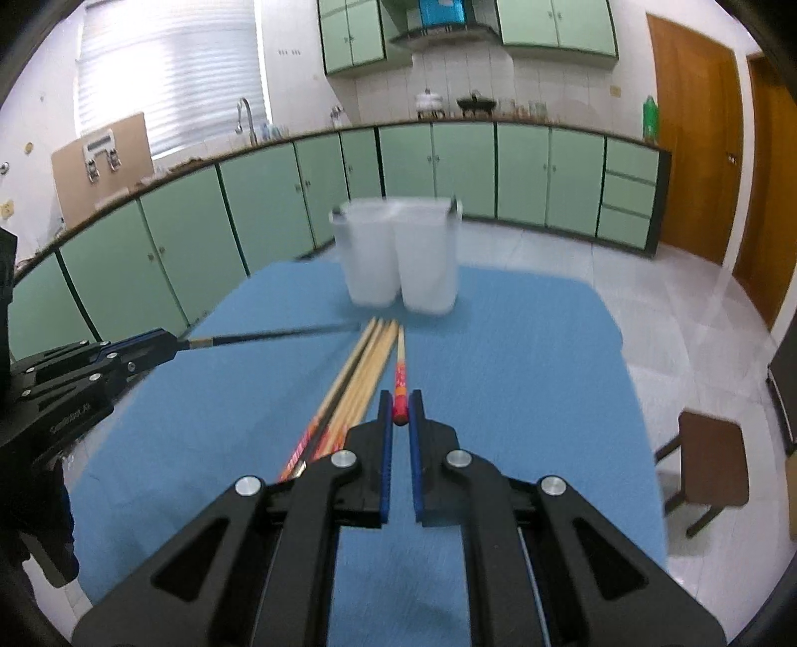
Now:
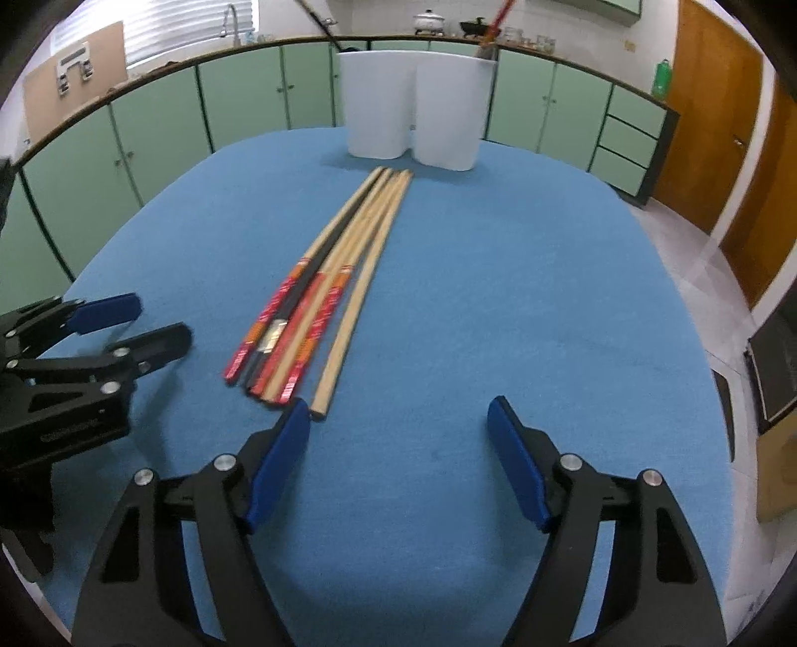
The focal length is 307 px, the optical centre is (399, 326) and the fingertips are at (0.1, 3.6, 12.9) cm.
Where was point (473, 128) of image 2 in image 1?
[446, 276]
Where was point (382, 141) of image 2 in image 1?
[377, 288]
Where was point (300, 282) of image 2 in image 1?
[313, 438]
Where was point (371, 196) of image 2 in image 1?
[365, 356]
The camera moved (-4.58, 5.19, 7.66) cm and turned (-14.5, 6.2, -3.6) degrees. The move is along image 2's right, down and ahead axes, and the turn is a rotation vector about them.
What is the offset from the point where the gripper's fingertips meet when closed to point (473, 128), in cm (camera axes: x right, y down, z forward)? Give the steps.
Same point in image 1: (446, 276)
Lens distortion: too large to triangulate
Estimated depth ≈ 24.1 cm
Right of the camera ≈ 7.0 cm
Down from the camera ≈ -18.9 cm
From the fingertips = (right, down, depth) - fingertips = (7.0, -18.9, 24.1) - (0.1, 3.6, 12.9) = (6.9, -22.5, 11.2) cm
Between the fingers? no
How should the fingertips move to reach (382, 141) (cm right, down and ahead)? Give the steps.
Same point in image 1: (377, 288)
Lens distortion: too large to triangulate
Estimated depth ≈ 27.3 cm
Right of the camera ≈ -1.8 cm
Down from the camera ≈ -19.0 cm
From the fingertips = (right, down, depth) - fingertips = (-1.8, -19.0, 27.3) - (0.1, 3.6, 12.9) = (-1.9, -22.6, 14.4) cm
Between the fingers? no
